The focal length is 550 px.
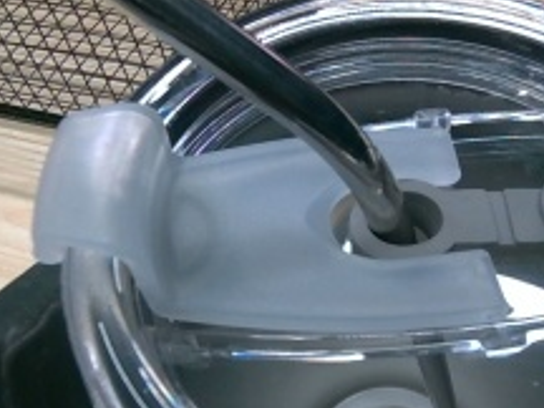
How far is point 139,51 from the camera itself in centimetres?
36.5

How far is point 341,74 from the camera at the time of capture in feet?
0.337

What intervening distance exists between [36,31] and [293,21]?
34.7 centimetres

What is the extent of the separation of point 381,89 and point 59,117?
27.2cm

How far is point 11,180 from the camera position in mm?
314

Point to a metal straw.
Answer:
[202,28]

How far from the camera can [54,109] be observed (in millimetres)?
345

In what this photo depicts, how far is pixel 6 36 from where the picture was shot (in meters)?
0.395

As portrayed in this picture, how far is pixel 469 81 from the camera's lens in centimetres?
9.8

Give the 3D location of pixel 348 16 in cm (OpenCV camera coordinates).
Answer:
(1.4, -3.4, 9.9)

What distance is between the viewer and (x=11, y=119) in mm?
344

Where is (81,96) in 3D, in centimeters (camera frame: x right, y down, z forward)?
(-11.2, -6.4, 35.0)

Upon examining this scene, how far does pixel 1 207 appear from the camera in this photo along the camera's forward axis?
303mm
